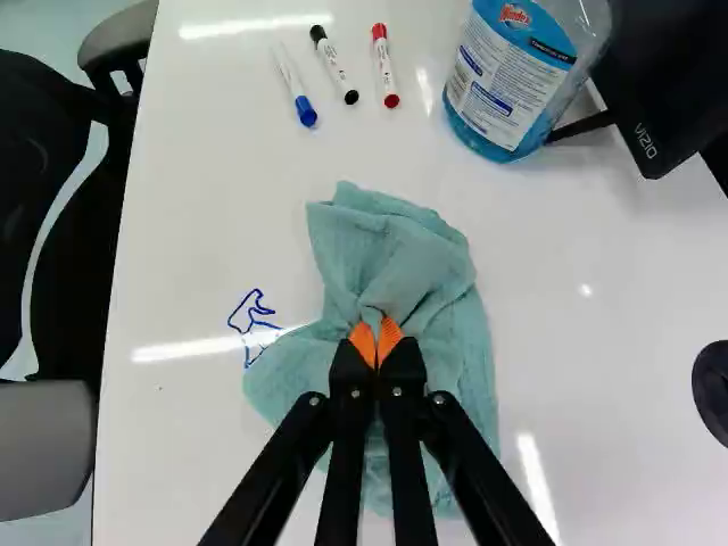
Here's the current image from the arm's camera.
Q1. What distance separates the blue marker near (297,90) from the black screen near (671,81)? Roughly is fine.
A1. 32 cm

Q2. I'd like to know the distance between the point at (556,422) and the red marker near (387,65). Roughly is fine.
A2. 38 cm

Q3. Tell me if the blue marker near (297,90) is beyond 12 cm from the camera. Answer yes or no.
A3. Yes

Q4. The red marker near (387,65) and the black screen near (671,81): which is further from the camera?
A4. The red marker

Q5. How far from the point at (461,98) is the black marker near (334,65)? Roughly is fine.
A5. 15 cm

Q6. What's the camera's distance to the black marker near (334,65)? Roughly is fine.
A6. 30 cm

